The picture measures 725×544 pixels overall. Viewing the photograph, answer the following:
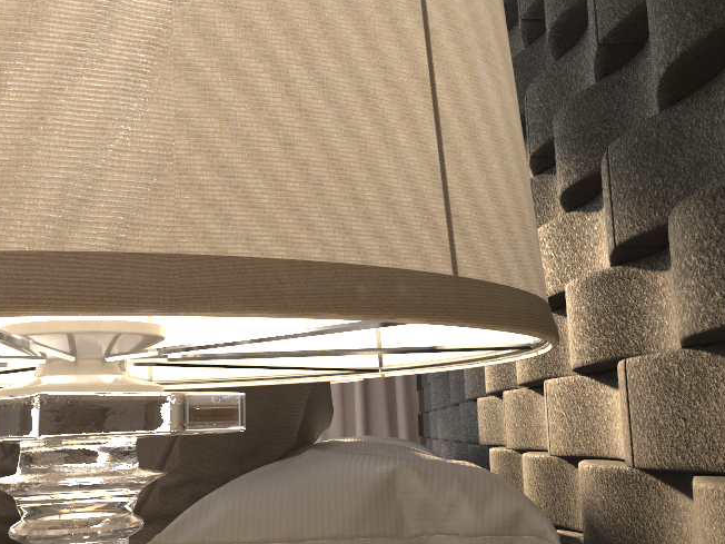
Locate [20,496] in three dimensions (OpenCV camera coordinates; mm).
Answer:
(-156, 102, 460)

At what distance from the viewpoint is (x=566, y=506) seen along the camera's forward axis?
1.32 m

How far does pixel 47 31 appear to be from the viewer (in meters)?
0.29

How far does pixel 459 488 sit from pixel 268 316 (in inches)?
36.4

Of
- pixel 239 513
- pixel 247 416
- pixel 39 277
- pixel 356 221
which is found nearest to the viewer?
pixel 39 277

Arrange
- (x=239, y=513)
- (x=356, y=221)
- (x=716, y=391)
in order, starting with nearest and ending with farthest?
(x=356, y=221) < (x=716, y=391) < (x=239, y=513)

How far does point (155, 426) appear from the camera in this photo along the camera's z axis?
45 centimetres

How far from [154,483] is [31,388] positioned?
1.02 metres

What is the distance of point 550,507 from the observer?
53.3 inches

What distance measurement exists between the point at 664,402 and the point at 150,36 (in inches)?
24.4

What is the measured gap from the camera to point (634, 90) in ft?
3.11

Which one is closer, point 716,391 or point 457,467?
point 716,391

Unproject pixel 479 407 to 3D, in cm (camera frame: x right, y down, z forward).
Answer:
(24, 28, 204)

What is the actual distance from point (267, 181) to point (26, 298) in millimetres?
78

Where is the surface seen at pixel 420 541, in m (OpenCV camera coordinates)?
(0.07, 0.32, 1.17)

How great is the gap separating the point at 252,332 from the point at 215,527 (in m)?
0.51

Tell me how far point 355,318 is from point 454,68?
0.12 metres

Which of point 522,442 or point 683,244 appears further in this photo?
point 522,442

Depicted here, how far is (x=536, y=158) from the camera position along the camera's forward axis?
4.35 ft

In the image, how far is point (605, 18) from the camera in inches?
35.6

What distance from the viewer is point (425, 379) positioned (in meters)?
3.99

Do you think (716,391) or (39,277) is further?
(716,391)

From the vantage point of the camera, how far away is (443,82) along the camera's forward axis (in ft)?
1.20
